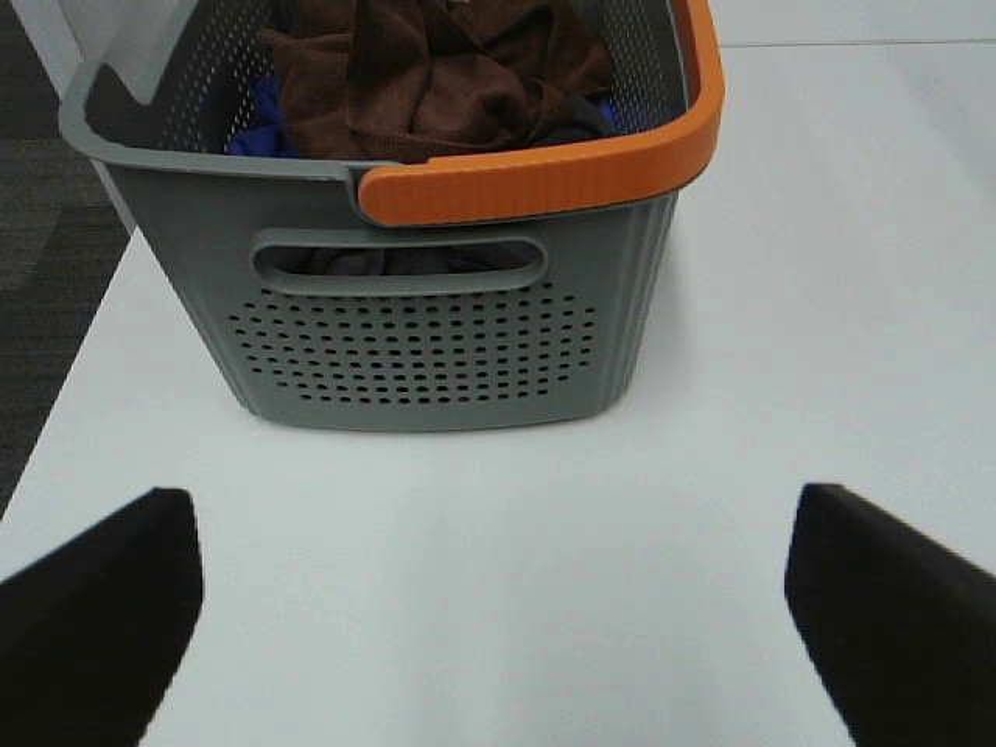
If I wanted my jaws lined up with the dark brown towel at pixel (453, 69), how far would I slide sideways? left 19mm
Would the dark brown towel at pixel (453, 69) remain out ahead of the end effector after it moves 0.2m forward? yes
